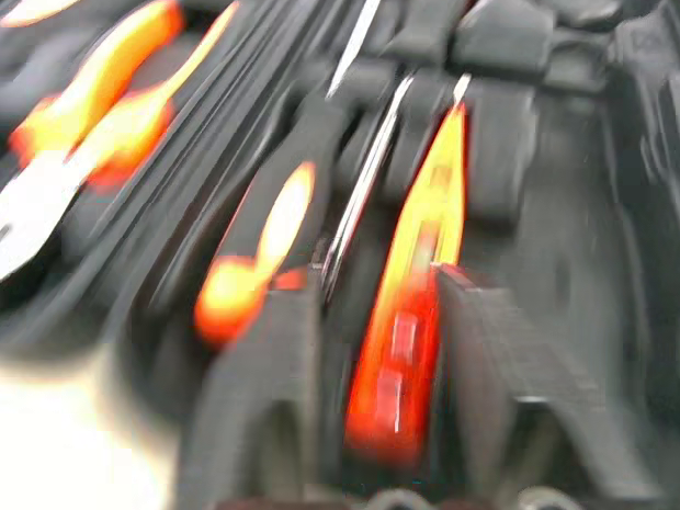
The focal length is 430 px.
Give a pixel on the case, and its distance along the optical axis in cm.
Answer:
(604, 268), 12.4 cm

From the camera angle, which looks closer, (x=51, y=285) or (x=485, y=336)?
(x=485, y=336)

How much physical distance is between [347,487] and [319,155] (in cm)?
8.7

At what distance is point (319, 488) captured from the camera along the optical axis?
7.7cm

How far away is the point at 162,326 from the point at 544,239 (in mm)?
110

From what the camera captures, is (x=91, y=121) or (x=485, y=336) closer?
(x=485, y=336)

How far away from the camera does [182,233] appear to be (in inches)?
4.44

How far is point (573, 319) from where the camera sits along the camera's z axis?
11.6 cm

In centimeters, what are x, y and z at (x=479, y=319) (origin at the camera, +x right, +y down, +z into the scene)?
(2.4, 1.1, 7.4)

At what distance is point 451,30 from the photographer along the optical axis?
0.548 ft

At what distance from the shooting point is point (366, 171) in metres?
0.130

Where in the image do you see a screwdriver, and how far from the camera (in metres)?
(278, 228), 0.110 metres

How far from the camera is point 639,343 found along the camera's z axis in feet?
0.357

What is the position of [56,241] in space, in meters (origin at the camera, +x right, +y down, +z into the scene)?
(-0.076, -0.004, 0.116)

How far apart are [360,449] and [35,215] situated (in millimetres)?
105

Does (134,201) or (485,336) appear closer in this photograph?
(485,336)

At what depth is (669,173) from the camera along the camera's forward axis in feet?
0.397

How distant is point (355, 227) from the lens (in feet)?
0.398

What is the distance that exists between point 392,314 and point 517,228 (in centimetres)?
5.5

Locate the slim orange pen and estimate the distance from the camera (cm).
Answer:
(412, 320), 10.2 cm
